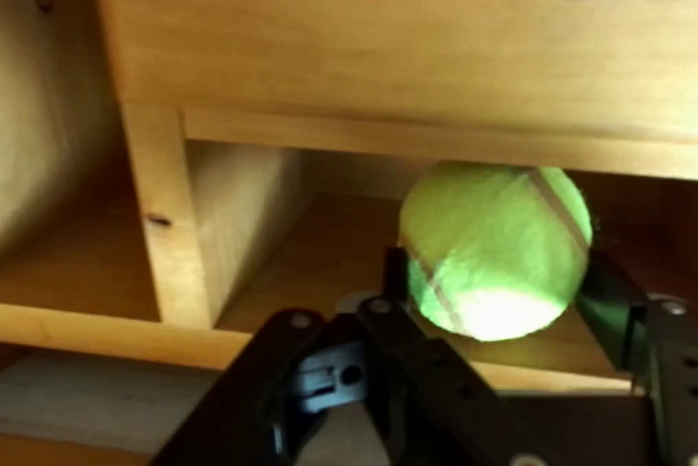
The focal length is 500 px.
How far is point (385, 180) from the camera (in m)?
0.295
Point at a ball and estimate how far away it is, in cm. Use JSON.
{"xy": [496, 246], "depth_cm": 14.8}
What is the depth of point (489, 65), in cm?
12.5
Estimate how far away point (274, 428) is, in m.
0.091
